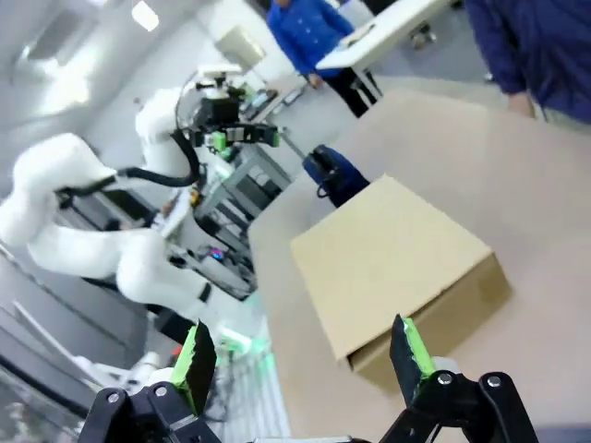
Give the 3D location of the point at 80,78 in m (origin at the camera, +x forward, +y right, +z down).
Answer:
(3.113, -2.539, -1.789)

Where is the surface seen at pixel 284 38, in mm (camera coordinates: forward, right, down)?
(2043, -72, -1312)

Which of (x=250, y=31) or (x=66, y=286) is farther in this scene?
(x=250, y=31)

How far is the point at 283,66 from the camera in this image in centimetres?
559.4

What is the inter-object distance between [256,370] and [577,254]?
711 millimetres

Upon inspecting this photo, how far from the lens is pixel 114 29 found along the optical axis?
283.8cm

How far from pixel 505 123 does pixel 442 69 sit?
8.954 ft

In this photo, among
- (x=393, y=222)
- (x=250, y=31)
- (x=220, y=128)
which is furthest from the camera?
(x=250, y=31)

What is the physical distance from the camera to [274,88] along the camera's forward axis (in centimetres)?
229.0

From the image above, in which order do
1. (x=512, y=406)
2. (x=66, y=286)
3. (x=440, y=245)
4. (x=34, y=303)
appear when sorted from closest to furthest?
(x=512, y=406) → (x=440, y=245) → (x=34, y=303) → (x=66, y=286)

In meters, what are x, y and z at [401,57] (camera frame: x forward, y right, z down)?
(3.536, 1.270, -2.072)

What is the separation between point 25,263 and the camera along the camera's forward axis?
2.880 meters

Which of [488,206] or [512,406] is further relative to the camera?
[488,206]

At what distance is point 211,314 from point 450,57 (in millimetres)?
3171

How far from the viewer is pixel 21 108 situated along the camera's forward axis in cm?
223.1

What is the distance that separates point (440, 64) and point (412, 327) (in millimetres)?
3384

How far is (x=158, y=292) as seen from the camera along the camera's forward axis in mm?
685

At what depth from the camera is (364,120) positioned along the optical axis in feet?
2.906

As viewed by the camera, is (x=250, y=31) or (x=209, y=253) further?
(x=250, y=31)

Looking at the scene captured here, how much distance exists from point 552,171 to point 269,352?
0.699 meters

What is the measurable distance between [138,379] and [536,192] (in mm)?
1110

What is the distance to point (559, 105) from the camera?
41.0 centimetres

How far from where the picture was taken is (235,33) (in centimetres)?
515.4
